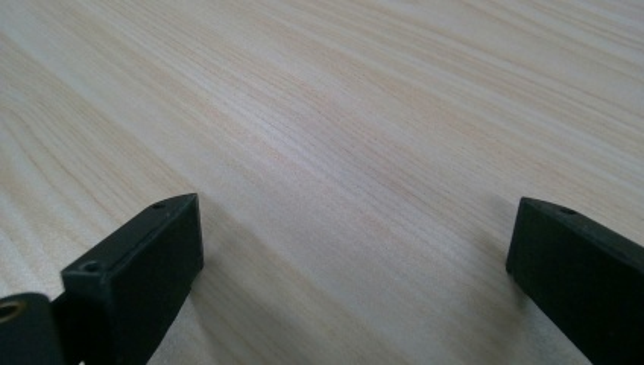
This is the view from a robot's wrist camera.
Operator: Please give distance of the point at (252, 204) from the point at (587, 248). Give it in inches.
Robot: 3 in
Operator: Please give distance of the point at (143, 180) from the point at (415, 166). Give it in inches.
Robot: 4 in
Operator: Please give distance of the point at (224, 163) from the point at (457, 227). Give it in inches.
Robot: 3 in
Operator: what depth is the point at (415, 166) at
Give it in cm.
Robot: 11 cm
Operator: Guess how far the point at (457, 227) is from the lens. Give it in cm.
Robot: 10 cm
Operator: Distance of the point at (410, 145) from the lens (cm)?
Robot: 12 cm
